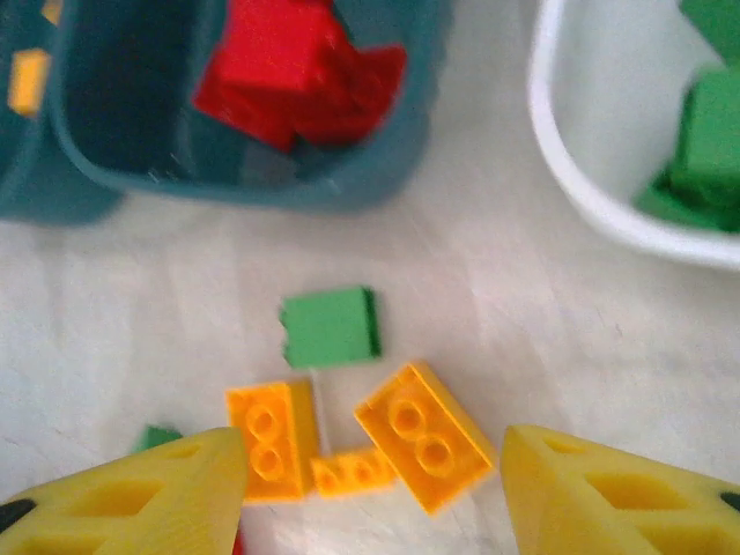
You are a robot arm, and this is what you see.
Ranking the objects by how close they appear to the image's bottom edge, closest first, does the yellow brick located at 437,451 rank above the small green brick located at 330,324?
Yes.
After a vertical flip of this frame, where would the white rounded plastic bin located at 615,63 appear: left or right?
Right.
Turn the image a quarter turn counterclockwise. Which of the small green brick located at 330,324 or the yellow brick located at 437,451 would then be further left?
The small green brick.
